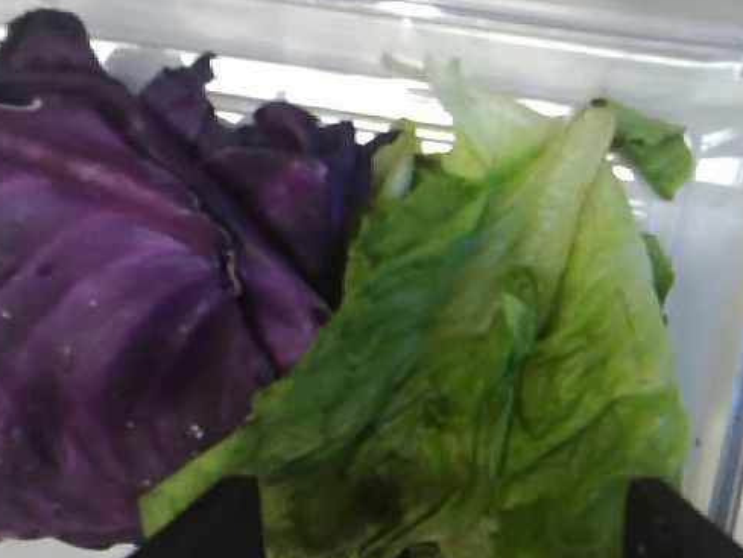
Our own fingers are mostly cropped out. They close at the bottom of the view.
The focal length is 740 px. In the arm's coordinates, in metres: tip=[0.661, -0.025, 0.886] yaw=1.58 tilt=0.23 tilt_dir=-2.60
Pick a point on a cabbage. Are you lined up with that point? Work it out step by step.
Cabbage: pixel (139, 291)
Going straight down, the gripper lands at: (456, 484)
Gap right in the image ≈ -0.058 m
Gap up in the image ≈ 0.037 m
Image right, in the arm's axes = (cos(yaw), sin(yaw)) = (cos(1.58), sin(1.58)) = (-0.009, 1.000)
Image up, in the arm's axes = (-sin(yaw), cos(yaw)) = (-1.000, -0.009)
Move = gap right × image right + gap up × image up = -0.058 × (-0.009, 1.000) + 0.037 × (-1.000, -0.009) = (-0.036, -0.058) m
Goal = tip + move = (0.661, -0.025) + (-0.036, -0.058) = (0.625, -0.083) m
Distance to move = √((-0.036)² + (-0.058)²) = 0.068 m
Lined up (within 0.02 m)? 0.068 ≥ 0.02, so no
